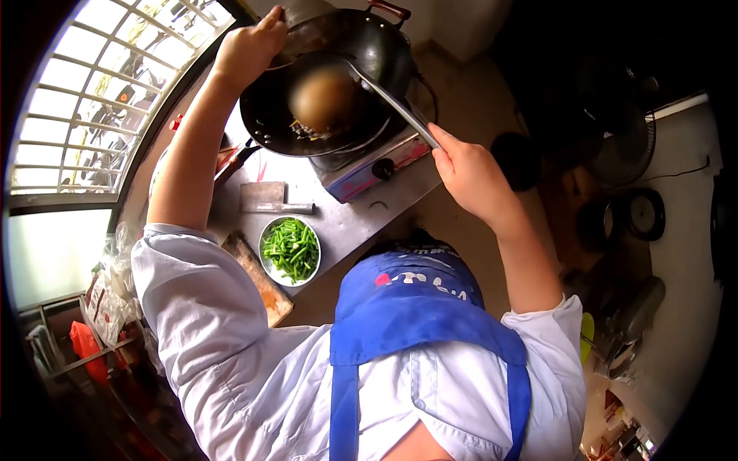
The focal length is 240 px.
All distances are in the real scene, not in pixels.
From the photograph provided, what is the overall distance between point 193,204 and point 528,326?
0.449 m

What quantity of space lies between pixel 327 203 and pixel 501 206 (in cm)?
48.0

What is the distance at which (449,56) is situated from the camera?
3.340 feet

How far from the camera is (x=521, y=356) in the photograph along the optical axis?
0.181 metres

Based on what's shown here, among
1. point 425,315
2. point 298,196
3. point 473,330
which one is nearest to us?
point 473,330

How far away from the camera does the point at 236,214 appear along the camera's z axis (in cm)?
67.1

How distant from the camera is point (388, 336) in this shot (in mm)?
212

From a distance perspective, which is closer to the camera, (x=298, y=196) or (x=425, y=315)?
(x=425, y=315)

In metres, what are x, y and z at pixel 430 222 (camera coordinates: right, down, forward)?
(0.341, -0.031, 1.277)

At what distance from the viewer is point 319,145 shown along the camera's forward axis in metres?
0.458

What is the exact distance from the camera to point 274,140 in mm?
431

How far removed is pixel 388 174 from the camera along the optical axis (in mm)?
526

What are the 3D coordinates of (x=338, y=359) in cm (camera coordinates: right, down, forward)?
(-3.0, 12.9, 20.5)

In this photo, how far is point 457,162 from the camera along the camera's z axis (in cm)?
25.7

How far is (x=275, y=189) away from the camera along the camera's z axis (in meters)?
0.633

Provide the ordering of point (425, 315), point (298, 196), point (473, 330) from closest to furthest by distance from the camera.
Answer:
1. point (473, 330)
2. point (425, 315)
3. point (298, 196)

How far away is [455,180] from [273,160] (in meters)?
0.584

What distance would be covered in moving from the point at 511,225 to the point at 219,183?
1.632ft

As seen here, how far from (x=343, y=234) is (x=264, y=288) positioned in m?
0.294

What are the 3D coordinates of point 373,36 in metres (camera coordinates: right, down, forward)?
(0.009, -0.361, 0.335)

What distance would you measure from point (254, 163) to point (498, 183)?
0.677 metres

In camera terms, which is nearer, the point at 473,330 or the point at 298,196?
the point at 473,330
